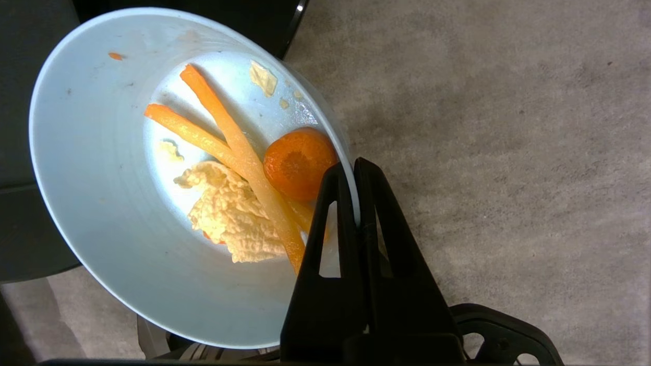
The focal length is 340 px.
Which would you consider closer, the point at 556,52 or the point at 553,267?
the point at 556,52

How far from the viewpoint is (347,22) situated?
2.155 feet

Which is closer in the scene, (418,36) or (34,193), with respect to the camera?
(34,193)

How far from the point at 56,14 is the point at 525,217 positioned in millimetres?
776

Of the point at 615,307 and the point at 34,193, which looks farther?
the point at 615,307

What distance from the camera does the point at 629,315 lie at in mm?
728

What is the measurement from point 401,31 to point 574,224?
1.729ft

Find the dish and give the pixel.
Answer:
(104,205)

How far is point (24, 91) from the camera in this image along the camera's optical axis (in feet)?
0.954

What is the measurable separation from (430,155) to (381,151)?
98mm

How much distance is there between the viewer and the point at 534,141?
64.5cm

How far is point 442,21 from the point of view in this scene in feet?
2.062

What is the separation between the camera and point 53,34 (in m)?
0.273

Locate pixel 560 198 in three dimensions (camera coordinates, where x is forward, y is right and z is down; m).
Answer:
(0.665, 0.470, 0.032)

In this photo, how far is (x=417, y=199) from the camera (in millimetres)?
704

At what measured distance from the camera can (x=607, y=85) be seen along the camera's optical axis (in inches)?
24.22

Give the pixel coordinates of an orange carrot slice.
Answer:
(298, 163)

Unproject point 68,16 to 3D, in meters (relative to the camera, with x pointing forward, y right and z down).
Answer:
(0.268, -0.208, -0.135)

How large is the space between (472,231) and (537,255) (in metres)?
0.143
